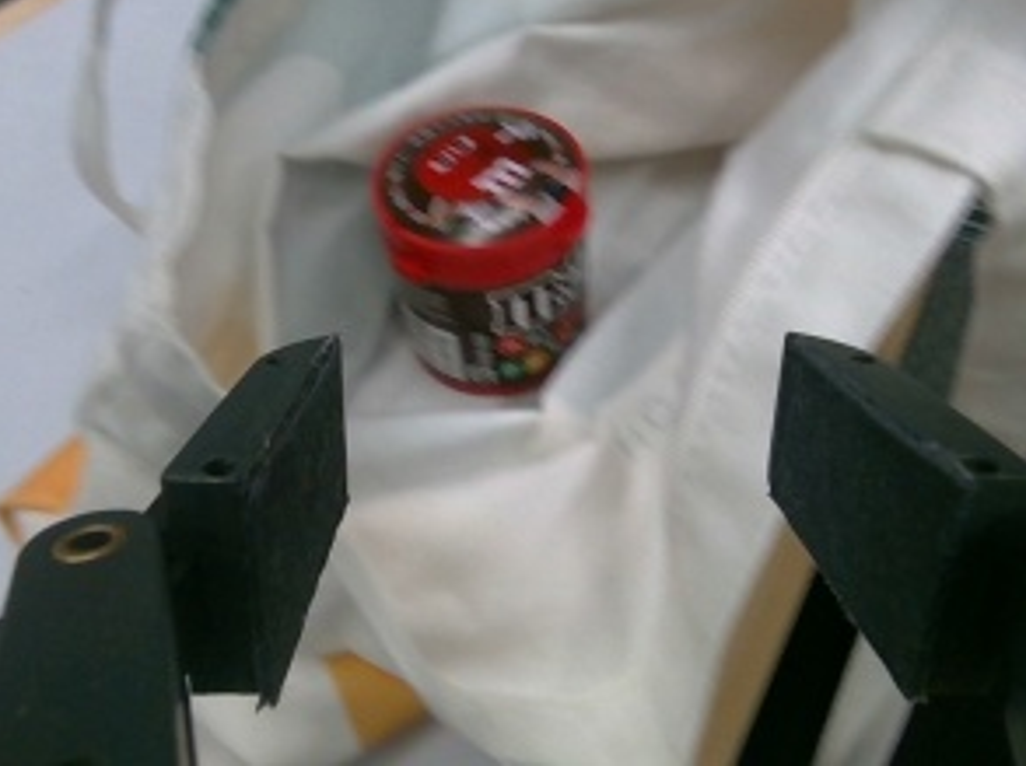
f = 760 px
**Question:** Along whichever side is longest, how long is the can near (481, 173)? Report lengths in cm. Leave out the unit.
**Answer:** 9.0

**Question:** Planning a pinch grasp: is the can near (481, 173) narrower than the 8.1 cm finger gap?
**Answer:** Yes.

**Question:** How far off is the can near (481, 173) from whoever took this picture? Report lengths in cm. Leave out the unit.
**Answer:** 22.0

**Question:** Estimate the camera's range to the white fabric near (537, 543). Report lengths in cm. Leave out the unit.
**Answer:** 19.3

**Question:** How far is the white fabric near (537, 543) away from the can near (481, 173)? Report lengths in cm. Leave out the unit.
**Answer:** 10.5

